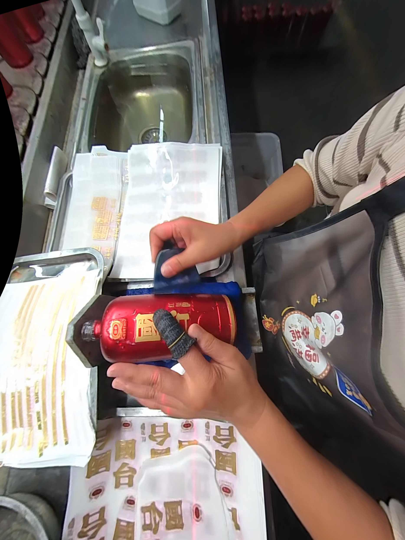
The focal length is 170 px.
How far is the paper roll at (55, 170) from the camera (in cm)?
41.6
